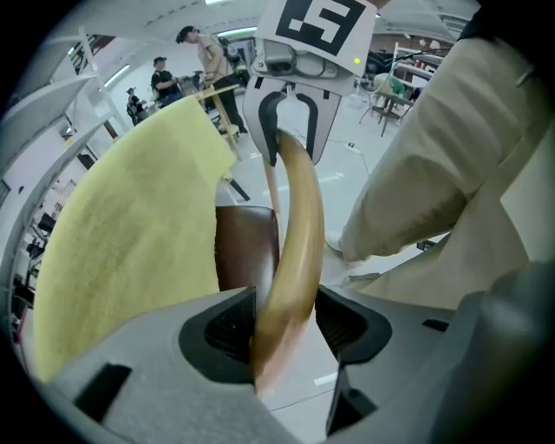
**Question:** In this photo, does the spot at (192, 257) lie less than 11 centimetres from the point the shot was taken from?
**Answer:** No.

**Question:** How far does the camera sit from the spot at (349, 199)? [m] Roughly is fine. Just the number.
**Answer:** 0.95

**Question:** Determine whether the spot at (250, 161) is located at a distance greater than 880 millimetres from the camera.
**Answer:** Yes.

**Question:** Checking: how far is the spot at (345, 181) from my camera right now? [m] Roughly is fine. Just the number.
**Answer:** 1.05

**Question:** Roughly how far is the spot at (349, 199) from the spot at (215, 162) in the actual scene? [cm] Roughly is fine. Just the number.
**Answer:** 94

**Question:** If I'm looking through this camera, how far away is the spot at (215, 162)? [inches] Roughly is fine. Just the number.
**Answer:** 15

